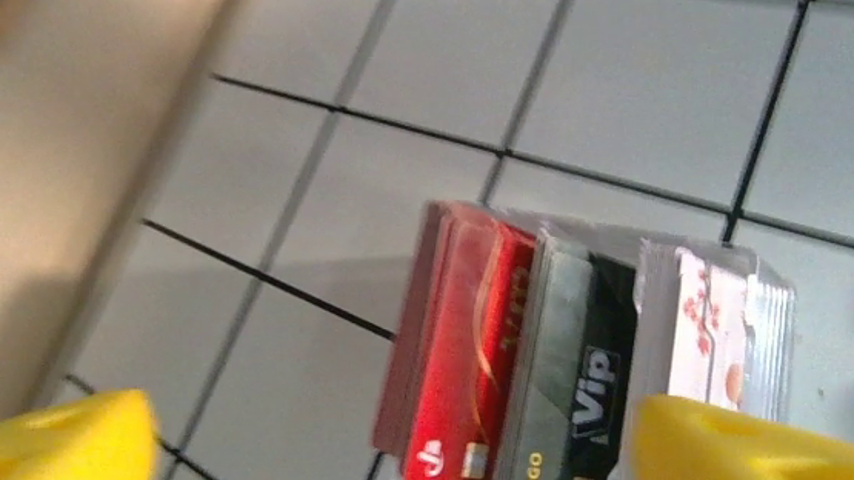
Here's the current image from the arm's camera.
(1) what sideways move puts the gripper in line with the red card?
A) 0.9 in left
B) 0.9 in right
Solution: B
(2) After going 6 in forward, am I still short of the red card?
A) Yes
B) No
Solution: B
